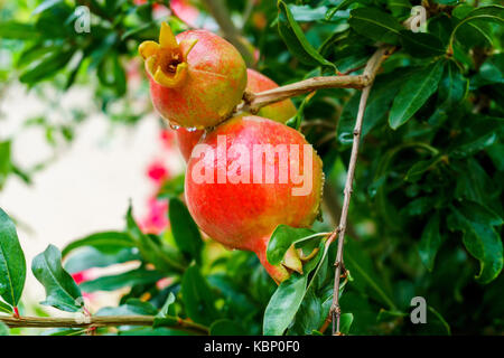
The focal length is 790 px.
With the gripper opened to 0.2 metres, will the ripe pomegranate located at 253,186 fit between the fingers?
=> Yes
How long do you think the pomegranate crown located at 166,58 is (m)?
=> 0.033 metres
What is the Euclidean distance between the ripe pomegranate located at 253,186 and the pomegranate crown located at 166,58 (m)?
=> 0.081 metres
